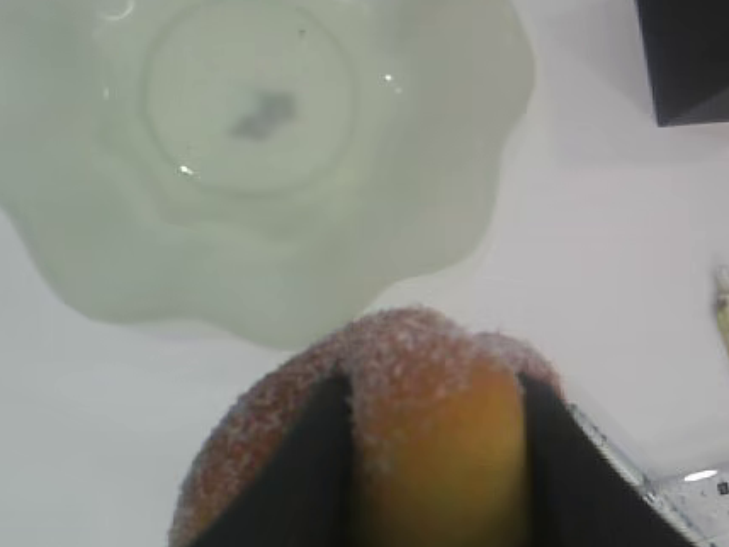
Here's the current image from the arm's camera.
### Who's closer to the camera, the surface at [146, 201] or the surface at [271, 432]?
surface at [271, 432]

### Report the depth value at the surface at [75, 372]. In cm, please. Digits only.
34.4

### Estimate the distance between the camera and the surface at [192, 162]. In cm, please. Digits only.
35.6

### Is the gap between the camera and the surface at [723, 101] smaller than 90 centimetres? True or false?
true

